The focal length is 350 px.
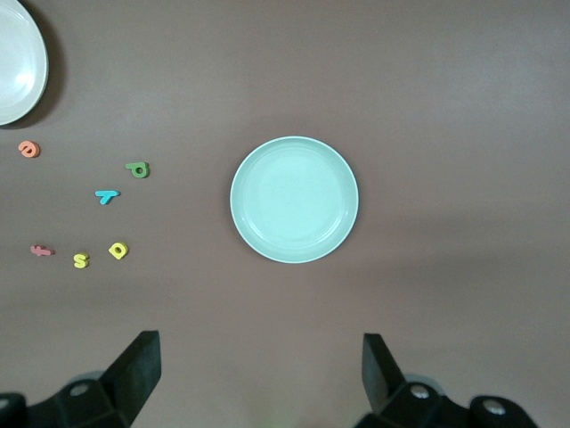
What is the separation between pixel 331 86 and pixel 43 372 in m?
0.712

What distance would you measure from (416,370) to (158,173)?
22.09 inches

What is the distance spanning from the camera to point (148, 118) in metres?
0.536

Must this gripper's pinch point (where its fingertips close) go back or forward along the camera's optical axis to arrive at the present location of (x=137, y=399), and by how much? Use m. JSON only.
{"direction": "back", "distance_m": 0.036}

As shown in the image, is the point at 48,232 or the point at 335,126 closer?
the point at 335,126

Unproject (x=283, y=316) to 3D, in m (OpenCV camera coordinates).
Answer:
(-0.006, 0.174, 0.597)

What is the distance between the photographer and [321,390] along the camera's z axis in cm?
62.3

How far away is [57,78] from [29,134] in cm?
10.0

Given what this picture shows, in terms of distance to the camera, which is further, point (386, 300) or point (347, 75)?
point (386, 300)

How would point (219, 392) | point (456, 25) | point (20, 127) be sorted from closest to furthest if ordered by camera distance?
point (456, 25) < point (20, 127) < point (219, 392)

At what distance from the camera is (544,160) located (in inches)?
21.28

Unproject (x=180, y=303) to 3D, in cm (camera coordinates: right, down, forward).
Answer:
(-18.5, 15.3, 59.5)

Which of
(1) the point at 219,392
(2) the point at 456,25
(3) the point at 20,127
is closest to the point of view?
(2) the point at 456,25

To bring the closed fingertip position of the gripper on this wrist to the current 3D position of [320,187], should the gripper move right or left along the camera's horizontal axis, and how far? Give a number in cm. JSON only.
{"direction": "right", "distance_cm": 6.3}

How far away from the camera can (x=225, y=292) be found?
59.0cm

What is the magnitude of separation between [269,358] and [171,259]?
0.247m

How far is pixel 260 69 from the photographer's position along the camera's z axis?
521 millimetres

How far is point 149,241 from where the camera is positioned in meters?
0.574

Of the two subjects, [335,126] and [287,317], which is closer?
[335,126]

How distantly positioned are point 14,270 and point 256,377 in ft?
1.505

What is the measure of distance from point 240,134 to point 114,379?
46.3 cm

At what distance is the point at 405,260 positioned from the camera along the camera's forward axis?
1.885 ft

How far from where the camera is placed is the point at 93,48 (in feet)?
1.698

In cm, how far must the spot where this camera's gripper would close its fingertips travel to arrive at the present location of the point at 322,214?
40.4

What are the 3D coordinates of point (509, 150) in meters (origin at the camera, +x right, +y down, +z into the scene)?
(0.351, -0.103, 0.539)

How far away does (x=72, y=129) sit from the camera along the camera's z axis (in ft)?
1.775

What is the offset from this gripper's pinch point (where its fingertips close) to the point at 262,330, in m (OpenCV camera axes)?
(-0.033, 0.141, 0.439)
